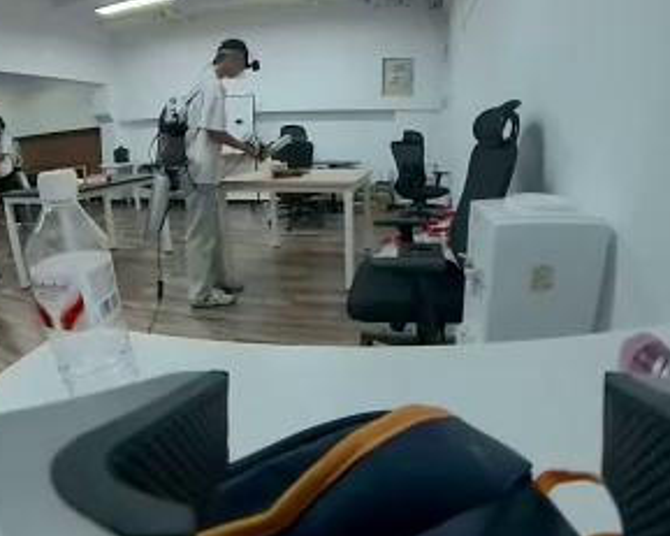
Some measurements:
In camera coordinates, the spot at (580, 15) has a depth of 62 cm.
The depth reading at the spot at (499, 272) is 69 cm.
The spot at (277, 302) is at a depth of 233 cm.
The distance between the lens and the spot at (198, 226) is 211 cm.
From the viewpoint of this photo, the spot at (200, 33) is 448 cm away.
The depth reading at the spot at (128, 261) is 315 cm.
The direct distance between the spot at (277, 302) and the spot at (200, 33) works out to 455 cm.
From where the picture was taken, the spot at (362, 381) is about 37 cm away.
